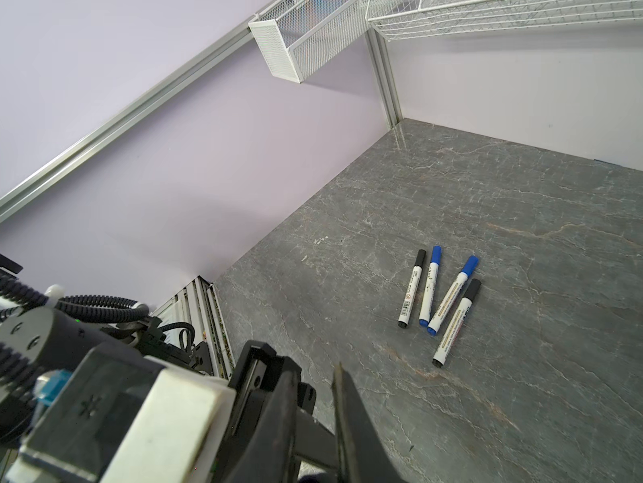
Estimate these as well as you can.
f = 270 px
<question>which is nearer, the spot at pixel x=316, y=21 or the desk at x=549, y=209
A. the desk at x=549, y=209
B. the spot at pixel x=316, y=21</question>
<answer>A</answer>
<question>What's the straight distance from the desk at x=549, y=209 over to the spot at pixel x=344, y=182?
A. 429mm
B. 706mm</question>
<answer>A</answer>
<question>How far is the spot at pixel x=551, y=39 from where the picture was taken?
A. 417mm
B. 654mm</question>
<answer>A</answer>
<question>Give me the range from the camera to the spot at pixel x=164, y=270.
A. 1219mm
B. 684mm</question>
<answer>B</answer>
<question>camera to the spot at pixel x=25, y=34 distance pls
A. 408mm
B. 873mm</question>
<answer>A</answer>
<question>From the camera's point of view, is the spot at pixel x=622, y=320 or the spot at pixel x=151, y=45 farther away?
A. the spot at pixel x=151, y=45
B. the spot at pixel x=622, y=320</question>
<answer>A</answer>
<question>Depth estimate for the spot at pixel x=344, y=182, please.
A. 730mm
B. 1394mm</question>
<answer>A</answer>
